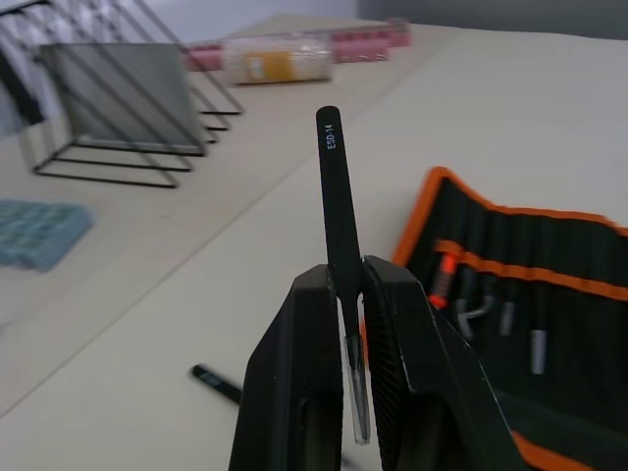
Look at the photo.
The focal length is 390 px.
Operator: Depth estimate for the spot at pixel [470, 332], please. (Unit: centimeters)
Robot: 22.3cm
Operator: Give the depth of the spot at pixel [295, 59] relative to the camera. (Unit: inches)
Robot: 18.9in
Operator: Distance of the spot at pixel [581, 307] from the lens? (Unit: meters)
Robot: 0.225m
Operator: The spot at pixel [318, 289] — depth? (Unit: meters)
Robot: 0.077m
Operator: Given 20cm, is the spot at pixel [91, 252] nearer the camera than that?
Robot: no
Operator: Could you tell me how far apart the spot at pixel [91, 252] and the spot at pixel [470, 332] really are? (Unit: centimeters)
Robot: 29.9cm
